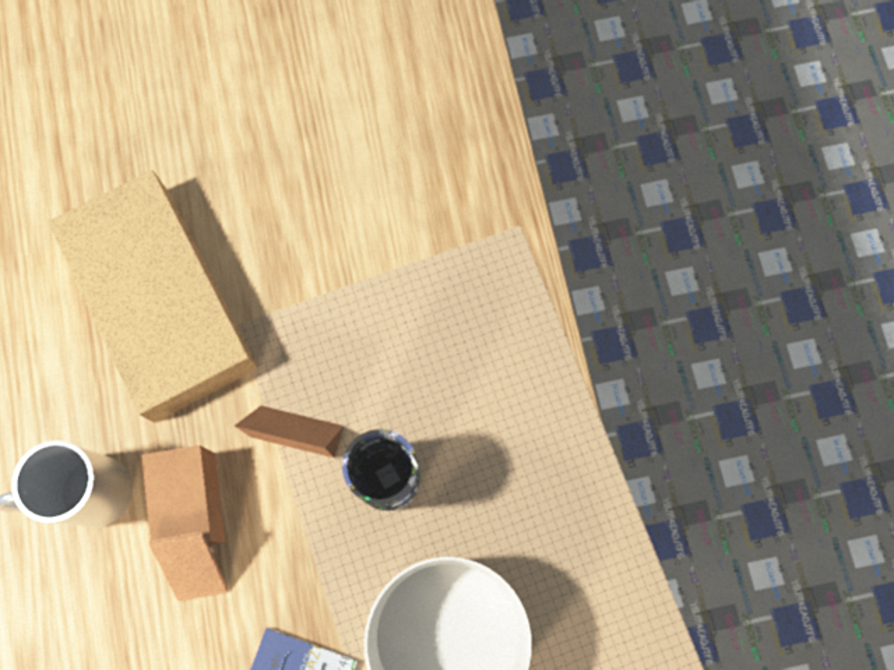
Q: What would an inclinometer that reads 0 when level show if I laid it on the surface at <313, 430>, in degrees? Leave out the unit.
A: 67
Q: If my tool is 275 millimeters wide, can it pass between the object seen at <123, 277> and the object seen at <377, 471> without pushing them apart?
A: no
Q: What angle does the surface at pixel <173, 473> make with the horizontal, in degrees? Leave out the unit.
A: 0
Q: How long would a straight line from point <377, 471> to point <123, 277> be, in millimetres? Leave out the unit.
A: 315
